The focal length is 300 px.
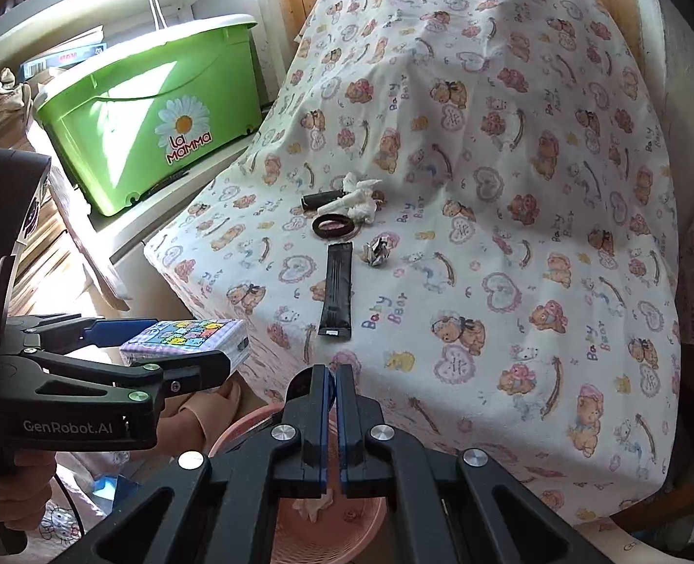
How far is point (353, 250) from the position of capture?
263 millimetres

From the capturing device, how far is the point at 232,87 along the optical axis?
470 millimetres

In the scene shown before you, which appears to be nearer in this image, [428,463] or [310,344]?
[428,463]

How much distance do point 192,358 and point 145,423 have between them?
5.2cm

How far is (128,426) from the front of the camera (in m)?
0.07

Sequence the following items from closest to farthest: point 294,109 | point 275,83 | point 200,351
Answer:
point 200,351, point 294,109, point 275,83

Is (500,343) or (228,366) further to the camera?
(500,343)

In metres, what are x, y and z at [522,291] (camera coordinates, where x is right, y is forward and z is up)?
(0.134, 0.200, -0.006)

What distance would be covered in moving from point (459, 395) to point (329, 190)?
10.55 inches

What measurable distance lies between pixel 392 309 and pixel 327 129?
0.24 metres

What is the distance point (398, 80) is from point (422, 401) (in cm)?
29.2

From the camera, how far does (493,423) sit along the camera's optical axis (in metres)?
0.14

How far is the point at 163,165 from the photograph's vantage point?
42.8 centimetres

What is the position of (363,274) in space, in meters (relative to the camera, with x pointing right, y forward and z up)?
(0.013, 0.240, 0.006)

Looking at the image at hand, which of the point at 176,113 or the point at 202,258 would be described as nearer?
the point at 202,258

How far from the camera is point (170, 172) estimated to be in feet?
1.46

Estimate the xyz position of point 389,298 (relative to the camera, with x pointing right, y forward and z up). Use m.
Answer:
(0.031, 0.216, -0.012)

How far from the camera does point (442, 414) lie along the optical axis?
153 millimetres

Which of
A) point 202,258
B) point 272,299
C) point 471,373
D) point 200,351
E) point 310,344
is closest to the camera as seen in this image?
point 200,351

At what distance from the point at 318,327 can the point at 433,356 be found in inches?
3.10

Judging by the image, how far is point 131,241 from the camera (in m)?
0.39

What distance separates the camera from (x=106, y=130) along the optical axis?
30.5 cm

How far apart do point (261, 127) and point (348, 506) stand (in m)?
0.69
